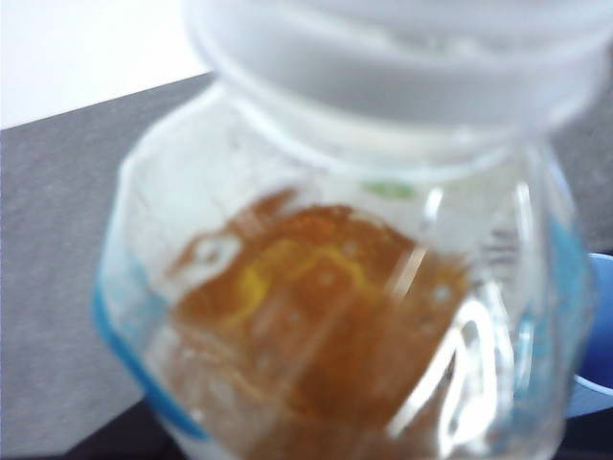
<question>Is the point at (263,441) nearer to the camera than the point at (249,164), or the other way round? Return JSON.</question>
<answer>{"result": "point at (263,441)"}</answer>
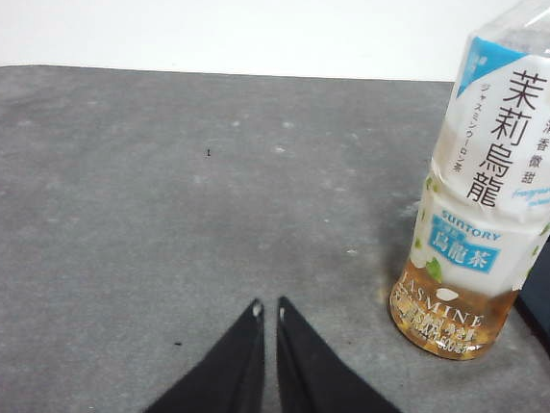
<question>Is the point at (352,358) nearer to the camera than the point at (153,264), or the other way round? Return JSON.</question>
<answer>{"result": "point at (352,358)"}</answer>
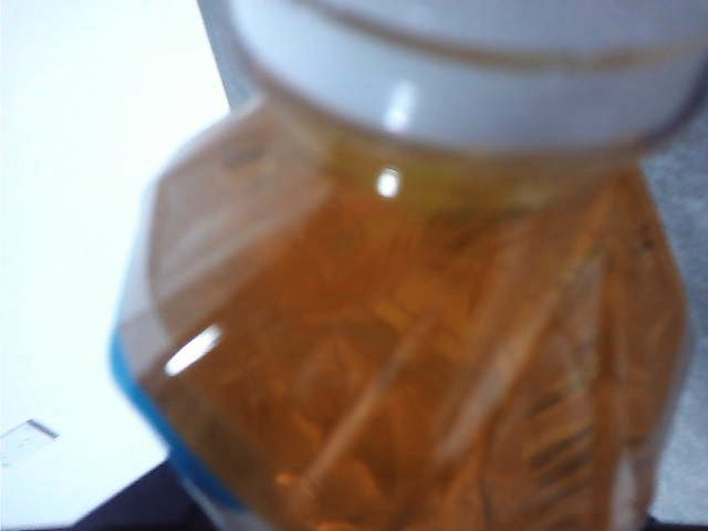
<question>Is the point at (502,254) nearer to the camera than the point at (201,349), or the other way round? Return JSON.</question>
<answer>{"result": "point at (201,349)"}</answer>
